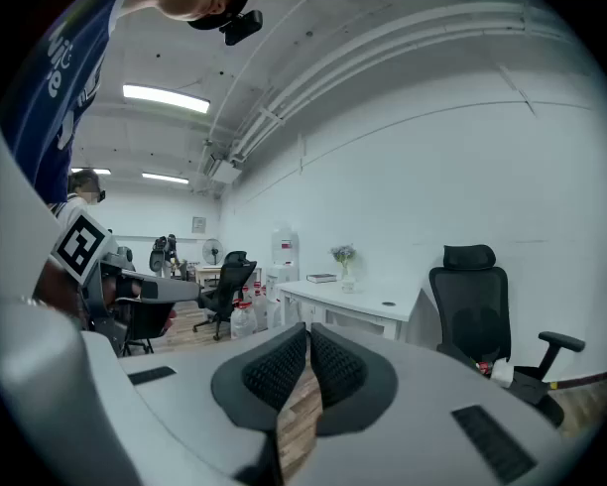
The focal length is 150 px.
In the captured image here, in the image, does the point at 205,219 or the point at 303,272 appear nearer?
the point at 303,272

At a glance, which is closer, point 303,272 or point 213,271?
point 303,272

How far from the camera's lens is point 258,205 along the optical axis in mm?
3090

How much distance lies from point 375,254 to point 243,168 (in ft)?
15.061

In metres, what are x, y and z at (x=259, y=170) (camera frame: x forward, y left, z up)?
(3.235, 1.023, 1.693)

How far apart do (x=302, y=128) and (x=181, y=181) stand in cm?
436.4

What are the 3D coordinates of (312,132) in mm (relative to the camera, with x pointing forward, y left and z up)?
(1926, -130, 1624)

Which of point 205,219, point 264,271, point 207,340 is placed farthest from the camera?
point 205,219

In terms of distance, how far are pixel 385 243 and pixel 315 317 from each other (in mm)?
1182

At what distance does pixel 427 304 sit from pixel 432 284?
31.4 centimetres

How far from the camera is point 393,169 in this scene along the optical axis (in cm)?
110.6

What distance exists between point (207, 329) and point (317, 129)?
3.376m

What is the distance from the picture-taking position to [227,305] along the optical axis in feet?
5.632

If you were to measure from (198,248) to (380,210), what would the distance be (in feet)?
21.705

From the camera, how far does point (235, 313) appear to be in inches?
56.44

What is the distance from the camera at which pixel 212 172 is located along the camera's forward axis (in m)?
3.622

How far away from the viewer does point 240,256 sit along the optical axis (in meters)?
1.801

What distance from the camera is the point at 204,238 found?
5.706m

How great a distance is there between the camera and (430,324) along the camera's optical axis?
0.804m

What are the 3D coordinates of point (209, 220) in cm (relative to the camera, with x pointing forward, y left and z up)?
(583.7, 401.3, 98.0)

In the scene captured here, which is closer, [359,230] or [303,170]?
[359,230]

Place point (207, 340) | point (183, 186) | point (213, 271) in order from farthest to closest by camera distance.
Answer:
point (183, 186), point (213, 271), point (207, 340)

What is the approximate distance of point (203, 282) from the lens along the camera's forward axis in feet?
7.166
